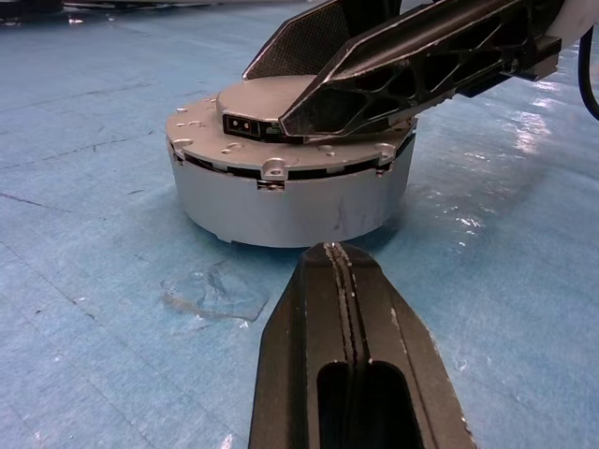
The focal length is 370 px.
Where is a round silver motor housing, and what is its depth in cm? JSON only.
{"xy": [277, 195], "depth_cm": 11.3}
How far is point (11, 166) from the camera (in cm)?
17.7
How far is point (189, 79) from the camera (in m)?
0.314
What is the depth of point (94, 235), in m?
0.138
